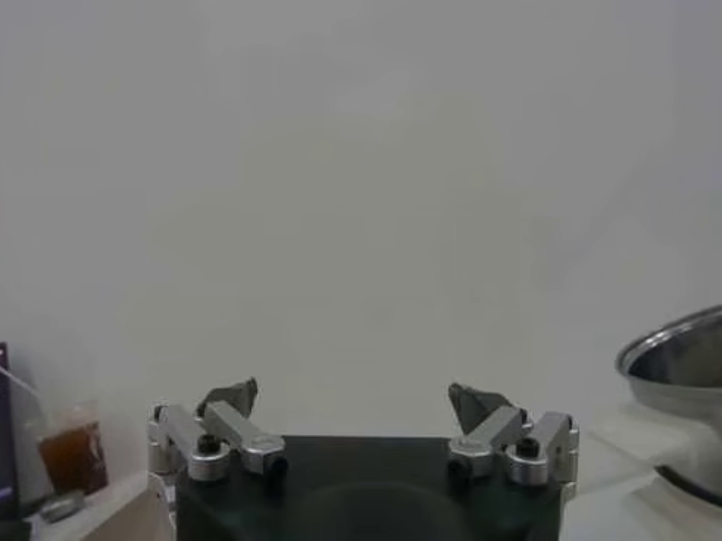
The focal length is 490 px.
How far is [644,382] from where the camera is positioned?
339mm

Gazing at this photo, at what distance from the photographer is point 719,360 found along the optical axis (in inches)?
17.29

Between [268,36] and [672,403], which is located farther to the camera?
[268,36]

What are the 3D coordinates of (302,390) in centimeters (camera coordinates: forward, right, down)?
(68.2, -8.4, 17.0)

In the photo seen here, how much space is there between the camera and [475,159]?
677 mm

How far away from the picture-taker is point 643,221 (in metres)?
0.66

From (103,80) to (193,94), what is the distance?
0.481 ft

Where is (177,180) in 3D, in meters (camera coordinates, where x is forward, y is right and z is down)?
(0.702, -0.273, -0.134)

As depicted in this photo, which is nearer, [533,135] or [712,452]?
[712,452]

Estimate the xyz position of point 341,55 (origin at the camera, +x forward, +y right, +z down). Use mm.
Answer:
(694, -28, -309)

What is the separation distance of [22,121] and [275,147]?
40.8cm

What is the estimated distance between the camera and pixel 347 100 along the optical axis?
0.69 m

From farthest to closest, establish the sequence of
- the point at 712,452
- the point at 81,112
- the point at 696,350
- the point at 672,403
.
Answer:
the point at 81,112
the point at 696,350
the point at 672,403
the point at 712,452

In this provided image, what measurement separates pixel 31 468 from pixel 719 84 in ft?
3.63

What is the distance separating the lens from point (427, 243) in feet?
2.22

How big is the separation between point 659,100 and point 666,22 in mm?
107

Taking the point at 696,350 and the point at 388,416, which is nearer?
the point at 696,350

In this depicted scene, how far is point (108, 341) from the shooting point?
2.303 ft

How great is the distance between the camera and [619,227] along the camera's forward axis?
0.66 m

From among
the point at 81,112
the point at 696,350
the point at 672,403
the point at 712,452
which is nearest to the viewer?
the point at 712,452

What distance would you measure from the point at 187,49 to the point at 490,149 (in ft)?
1.54

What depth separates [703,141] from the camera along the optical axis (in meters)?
0.66

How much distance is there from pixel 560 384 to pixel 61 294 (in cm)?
73.5
